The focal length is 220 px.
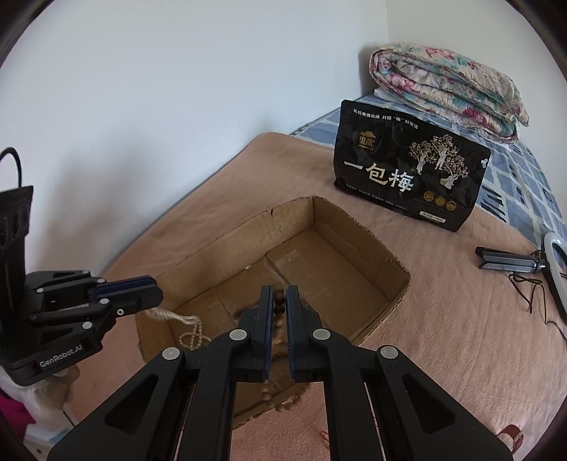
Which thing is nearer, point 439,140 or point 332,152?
point 439,140

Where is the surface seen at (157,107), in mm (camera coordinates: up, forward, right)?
(217, 282, -207)

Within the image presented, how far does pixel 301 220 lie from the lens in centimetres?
29.0

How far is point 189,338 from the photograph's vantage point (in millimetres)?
220

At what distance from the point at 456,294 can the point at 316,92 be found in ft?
2.133

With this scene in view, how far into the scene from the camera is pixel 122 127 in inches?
9.90

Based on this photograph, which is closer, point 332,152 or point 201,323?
point 201,323

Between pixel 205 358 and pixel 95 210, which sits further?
pixel 95 210

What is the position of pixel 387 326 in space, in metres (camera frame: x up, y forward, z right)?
(-0.102, 0.211, 0.123)

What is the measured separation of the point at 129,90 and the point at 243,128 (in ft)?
0.895

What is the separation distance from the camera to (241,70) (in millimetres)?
362

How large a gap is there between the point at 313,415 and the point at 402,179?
321 millimetres

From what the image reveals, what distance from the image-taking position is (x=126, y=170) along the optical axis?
29.5 cm

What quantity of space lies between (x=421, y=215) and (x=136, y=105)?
488 mm

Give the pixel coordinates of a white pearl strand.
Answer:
(193,335)

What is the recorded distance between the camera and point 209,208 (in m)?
0.372

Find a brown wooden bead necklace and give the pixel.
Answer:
(280, 305)

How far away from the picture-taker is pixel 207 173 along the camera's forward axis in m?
0.435

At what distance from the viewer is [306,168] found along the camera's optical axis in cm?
41.0
